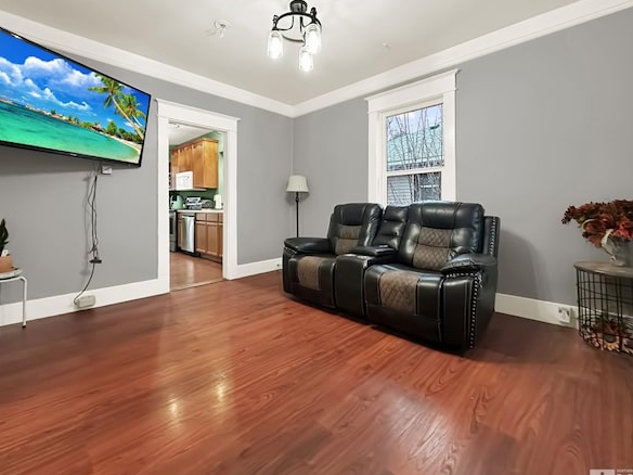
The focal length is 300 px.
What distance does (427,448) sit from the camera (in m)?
1.24

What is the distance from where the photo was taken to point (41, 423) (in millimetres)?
1362

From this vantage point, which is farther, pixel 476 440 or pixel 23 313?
pixel 23 313

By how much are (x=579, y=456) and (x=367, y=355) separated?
1.07 meters

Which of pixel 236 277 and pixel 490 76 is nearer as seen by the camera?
pixel 490 76

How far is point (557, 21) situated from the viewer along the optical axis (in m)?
2.45

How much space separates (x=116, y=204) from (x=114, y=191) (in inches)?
5.3

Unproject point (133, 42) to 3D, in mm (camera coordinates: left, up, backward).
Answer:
(1777, 1893, -2854)

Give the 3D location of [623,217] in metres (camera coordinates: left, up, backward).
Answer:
(-1.99, 0.13, -1.98)

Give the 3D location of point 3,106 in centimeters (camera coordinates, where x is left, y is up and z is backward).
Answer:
(219, 92, -206)

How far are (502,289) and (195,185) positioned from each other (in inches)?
217

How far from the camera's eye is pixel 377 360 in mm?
1958

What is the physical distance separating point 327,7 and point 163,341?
2.87m

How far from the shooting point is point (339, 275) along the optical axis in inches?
107

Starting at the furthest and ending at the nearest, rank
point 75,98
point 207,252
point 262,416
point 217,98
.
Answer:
point 207,252
point 217,98
point 75,98
point 262,416

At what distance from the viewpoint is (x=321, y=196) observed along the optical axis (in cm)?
443

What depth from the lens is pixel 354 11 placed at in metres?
2.42

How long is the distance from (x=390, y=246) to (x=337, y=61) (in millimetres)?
2103

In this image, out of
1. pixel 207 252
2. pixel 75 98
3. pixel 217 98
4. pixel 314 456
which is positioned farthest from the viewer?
pixel 207 252

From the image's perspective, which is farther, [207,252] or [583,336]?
[207,252]

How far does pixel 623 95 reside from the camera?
88.7 inches

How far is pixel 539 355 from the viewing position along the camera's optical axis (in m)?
2.03

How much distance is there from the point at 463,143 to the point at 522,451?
2.64 metres
